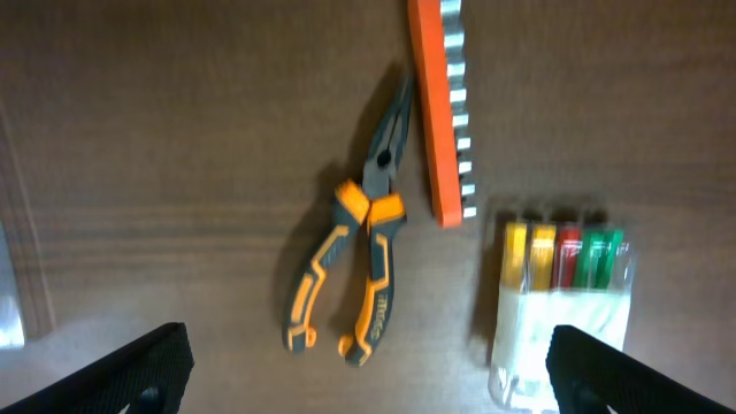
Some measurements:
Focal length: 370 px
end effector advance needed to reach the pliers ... 4 inches
